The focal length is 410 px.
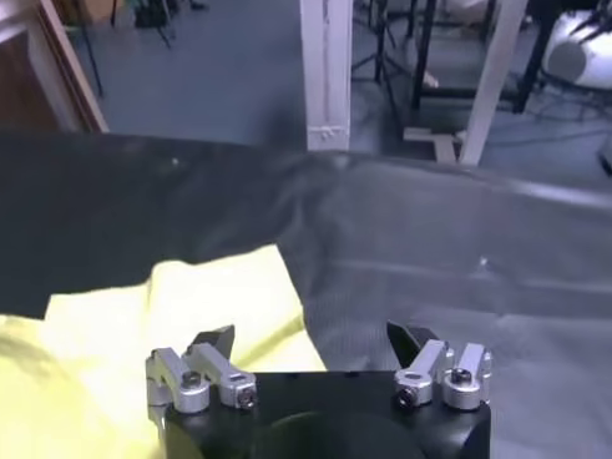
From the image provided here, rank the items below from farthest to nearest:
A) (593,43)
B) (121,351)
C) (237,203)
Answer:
(593,43) > (237,203) > (121,351)

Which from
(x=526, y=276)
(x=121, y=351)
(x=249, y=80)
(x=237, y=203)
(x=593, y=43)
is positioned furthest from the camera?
(x=249, y=80)

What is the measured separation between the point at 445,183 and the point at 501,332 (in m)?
0.147

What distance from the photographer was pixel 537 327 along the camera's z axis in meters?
0.254

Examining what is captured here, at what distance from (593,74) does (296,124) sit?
4.852 ft

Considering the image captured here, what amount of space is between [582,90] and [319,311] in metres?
2.461

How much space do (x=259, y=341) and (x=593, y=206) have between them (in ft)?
0.929

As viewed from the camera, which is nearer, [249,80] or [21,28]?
[21,28]

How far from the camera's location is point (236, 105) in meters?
2.284

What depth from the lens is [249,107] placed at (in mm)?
2252

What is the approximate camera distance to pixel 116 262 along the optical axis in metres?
0.303

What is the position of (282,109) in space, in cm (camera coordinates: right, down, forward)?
(-13.1, -64.9, 222.5)

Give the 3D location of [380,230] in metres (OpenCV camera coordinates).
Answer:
(0.057, 0.001, 0.320)

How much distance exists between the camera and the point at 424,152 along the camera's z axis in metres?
1.796

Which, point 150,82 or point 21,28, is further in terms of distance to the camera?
point 150,82

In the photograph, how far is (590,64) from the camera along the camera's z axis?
2017mm

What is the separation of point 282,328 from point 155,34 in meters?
3.515

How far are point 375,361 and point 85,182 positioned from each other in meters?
0.309

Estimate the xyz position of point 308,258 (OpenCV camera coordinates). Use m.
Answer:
(0.001, 0.021, 0.300)

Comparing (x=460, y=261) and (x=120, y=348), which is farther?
(x=460, y=261)

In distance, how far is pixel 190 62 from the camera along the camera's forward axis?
9.020 ft

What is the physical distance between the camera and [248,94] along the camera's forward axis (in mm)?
2377

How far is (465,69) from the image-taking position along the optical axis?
2.428m
